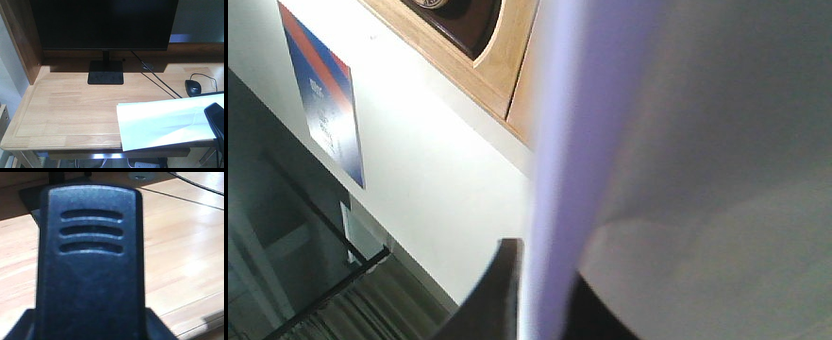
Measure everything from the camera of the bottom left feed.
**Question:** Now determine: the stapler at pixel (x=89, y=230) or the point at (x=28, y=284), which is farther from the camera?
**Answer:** Of the stapler at pixel (x=89, y=230) and the point at (x=28, y=284), the one sitting further away is the point at (x=28, y=284).

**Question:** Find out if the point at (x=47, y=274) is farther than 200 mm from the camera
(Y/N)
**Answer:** N

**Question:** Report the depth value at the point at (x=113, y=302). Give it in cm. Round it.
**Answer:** The depth of the point at (x=113, y=302) is 10 cm.

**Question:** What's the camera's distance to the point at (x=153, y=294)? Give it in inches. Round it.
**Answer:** From the lens, the point at (x=153, y=294) is about 22 in away.

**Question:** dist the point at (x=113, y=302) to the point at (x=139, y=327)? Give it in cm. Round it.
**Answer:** The straight-line distance between the point at (x=113, y=302) and the point at (x=139, y=327) is 1 cm.

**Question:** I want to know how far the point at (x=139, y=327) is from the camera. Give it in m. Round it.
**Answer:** The point at (x=139, y=327) is at a depth of 0.10 m.

